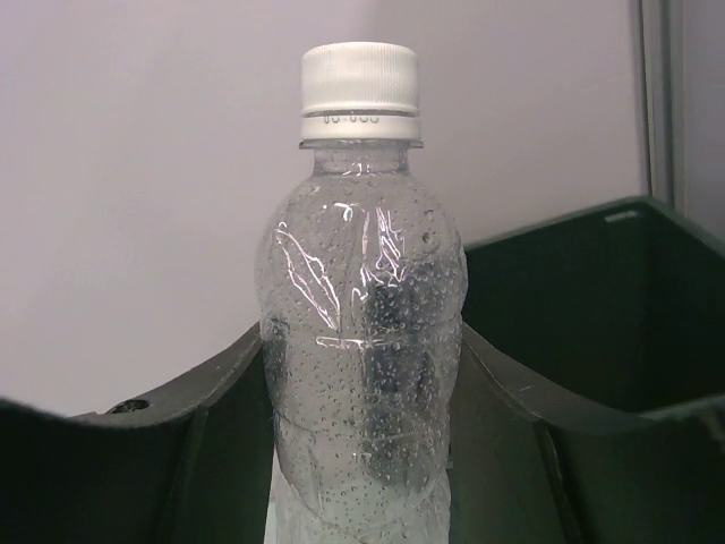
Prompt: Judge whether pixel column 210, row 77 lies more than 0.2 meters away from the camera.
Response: Yes.

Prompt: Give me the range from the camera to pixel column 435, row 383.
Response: Roughly 10.7 centimeters.

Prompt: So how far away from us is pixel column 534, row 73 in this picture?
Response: Roughly 45.6 centimeters.

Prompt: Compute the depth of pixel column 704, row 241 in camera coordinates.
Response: Roughly 37.4 centimeters.

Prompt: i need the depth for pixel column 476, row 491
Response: Roughly 10.1 centimeters.

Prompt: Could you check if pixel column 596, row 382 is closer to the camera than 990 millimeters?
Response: Yes.

